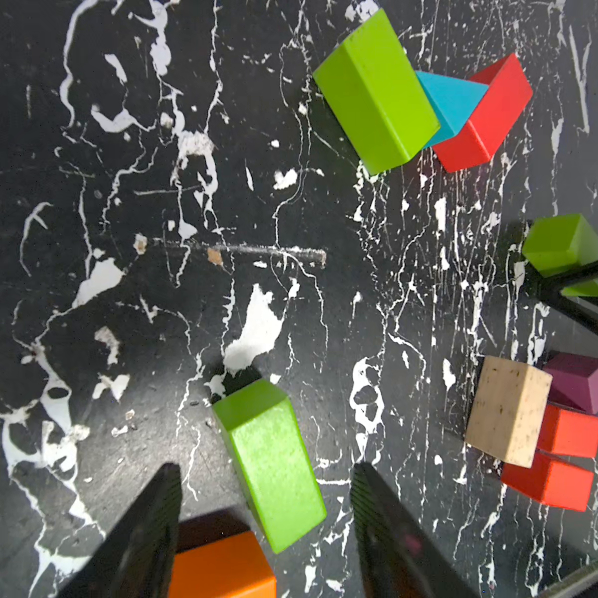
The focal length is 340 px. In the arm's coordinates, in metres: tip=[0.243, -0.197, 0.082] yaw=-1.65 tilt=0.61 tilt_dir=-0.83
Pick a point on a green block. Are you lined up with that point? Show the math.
Green block: pixel (257, 416)
Going straight down, the gripper lands at: (214, 414)
Gap right in the image ~ 0.015 m
Gap up in the image ~ 0.002 m
Image right, in the arm's axes = (cos(yaw), sin(yaw)) = (cos(-1.65), sin(-1.65)) = (-0.079, -0.997)
Image up, in the arm's axes = (-sin(yaw), cos(yaw)) = (0.997, -0.079)
Move = gap right * image right + gap up * image up = 0.015 * (-0.079, -0.997) + 0.002 * (0.997, -0.079) = (0.001, -0.015) m
New position = tip + move = (0.243, -0.197) + (0.001, -0.015) = (0.244, -0.212) m
Length of the move = sqrt(0.001**2 + (-0.015)**2) = 0.015 m
Lined up (within 0.02 m)? 0.015 < 0.02, so yes
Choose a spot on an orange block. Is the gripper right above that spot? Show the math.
Orange block: pixel (224, 569)
Going straight down, the gripper lands at: (214, 414)
Gap right in the image ~ 0.003 m
Gap up in the image ~ -0.065 m
Image right, in the arm's axes = (cos(yaw), sin(yaw)) = (cos(-1.65), sin(-1.65)) = (-0.079, -0.997)
Image up, in the arm's axes = (-sin(yaw), cos(yaw)) = (0.997, -0.079)
Move = gap right * image right + gap up * image up = 0.003 * (-0.079, -0.997) + (-0.065) * (0.997, -0.079) = (-0.065, 0.002) m
New position = tip + move = (0.243, -0.197) + (-0.065, 0.002) = (0.178, -0.195) m
Length of the move = sqrt((-0.065)**2 + 0.002**2) = 0.065 m
Lined up (within 0.02 m)? 0.065 >= 0.02, so no
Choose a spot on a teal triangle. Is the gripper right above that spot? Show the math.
Teal triangle: pixel (453, 94)
Going straight down, the gripper lands at: (214, 414)
Gap right in the image ~ 0.123 m
Gap up in the image ~ 0.143 m
Image right, in the arm's axes = (cos(yaw), sin(yaw)) = (cos(-1.65), sin(-1.65)) = (-0.079, -0.997)
Image up, in the arm's axes = (-sin(yaw), cos(yaw)) = (0.997, -0.079)
Move = gap right * image right + gap up * image up = 0.123 * (-0.079, -0.997) + 0.143 * (0.997, -0.079) = (0.133, -0.134) m
New position = tip + move = (0.243, -0.197) + (0.133, -0.134) = (0.376, -0.331) m
Length of the move = sqrt(0.133**2 + (-0.134)**2) = 0.189 m
Lined up (within 0.02 m)? 0.189 >= 0.02, so no
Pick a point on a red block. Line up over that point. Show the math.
Red block: pixel (473, 146)
Going straight down, the gripper lands at: (214, 414)
Gap right in the image ~ 0.147 m
Gap up in the image ~ 0.123 m
Image right, in the arm's axes = (cos(yaw), sin(yaw)) = (cos(-1.65), sin(-1.65)) = (-0.079, -0.997)
Image up, in the arm's axes = (-sin(yaw), cos(yaw)) = (0.997, -0.079)
Move = gap right * image right + gap up * image up = 0.147 * (-0.079, -0.997) + 0.123 * (0.997, -0.079) = (0.111, -0.156) m
New position = tip + move = (0.243, -0.197) + (0.111, -0.156) = (0.354, -0.353) m
Length of the move = sqrt(0.111**2 + (-0.156)**2) = 0.191 m
Lined up before the move (within 0.02 m)? 0.191 >= 0.02, so no
